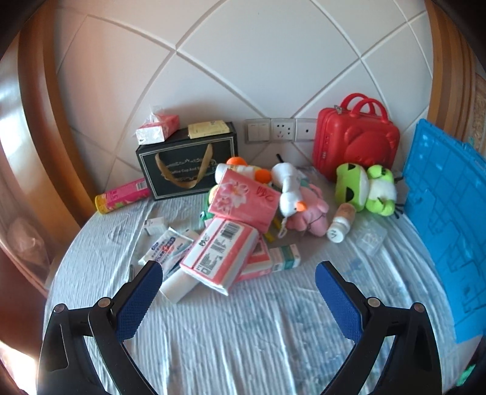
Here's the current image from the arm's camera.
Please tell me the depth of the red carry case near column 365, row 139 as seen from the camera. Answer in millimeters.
~428 mm
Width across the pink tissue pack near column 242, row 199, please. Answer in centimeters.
~8.1 cm
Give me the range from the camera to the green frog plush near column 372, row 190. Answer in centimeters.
~42.8 cm
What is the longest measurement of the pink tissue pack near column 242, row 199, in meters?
~0.114 m
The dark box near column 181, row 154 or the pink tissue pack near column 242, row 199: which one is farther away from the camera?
The dark box
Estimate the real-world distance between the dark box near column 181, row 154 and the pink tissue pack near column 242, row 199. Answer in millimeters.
~244 mm
